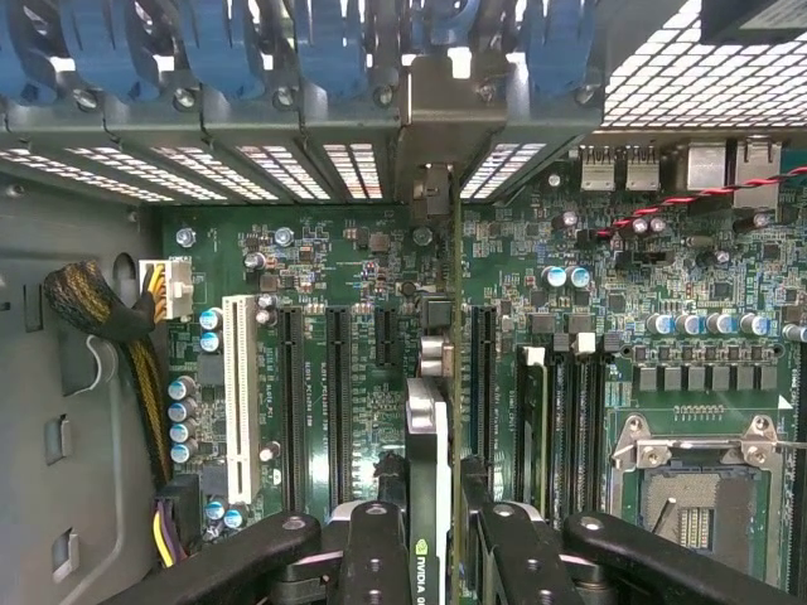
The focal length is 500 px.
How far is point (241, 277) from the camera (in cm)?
21.3
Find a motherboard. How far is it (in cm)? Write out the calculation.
Location: (632, 362)
Edges: (169, 333), (798, 383)
Apparent span = sqrt((798 - 169)^2 + (383 - 333)^2) = 631 px
Real span: about 27.5 cm
Distance = focal length * real span / apparent span = 500 * 27.5 / 631 = 21.8 cm
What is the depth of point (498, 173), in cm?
15.3
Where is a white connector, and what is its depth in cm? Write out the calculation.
Location: (178, 271)
Edges: (166, 260), (166, 318)
Apparent span = 318 - 260 = 58 px
Real span: about 2.2 cm
Distance = focal length * real span / apparent span = 500 * 2.2 / 58 = 19.0 cm
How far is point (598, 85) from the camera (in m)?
0.10
